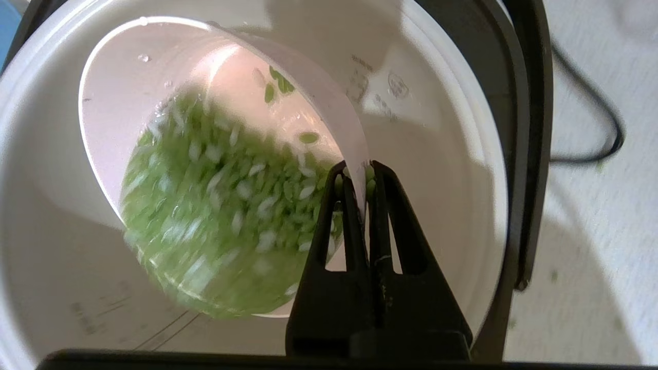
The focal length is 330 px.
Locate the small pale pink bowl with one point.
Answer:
(154, 103)

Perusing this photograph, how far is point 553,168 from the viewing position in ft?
0.96
